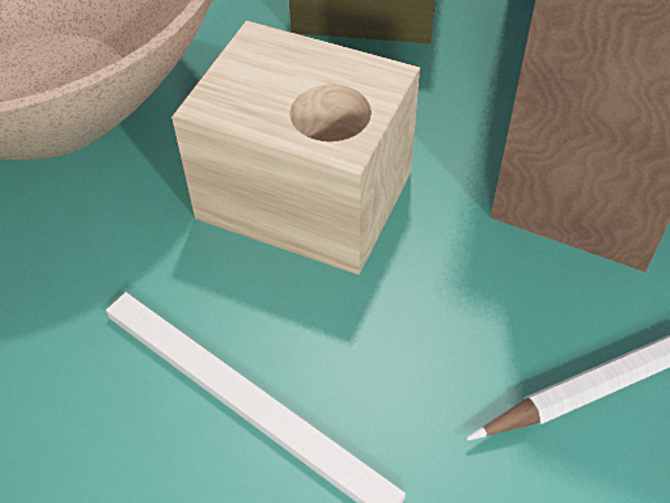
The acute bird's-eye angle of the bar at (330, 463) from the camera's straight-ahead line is 51°.
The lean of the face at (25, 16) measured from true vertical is 43°.
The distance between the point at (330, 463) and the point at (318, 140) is 10.0 centimetres.
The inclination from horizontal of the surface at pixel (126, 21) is 49°.
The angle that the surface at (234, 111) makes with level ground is 0°.
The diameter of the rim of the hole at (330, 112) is 2.7 centimetres.
